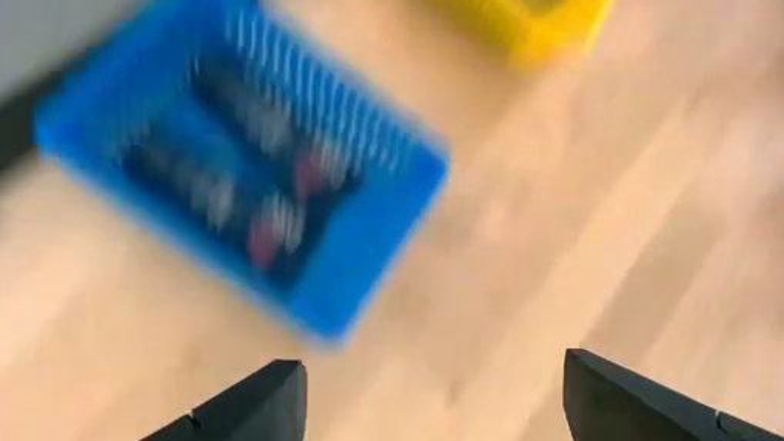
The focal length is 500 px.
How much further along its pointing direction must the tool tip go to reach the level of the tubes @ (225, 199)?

166 mm

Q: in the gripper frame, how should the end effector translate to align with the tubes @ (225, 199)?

96 mm to the left, 5 mm up

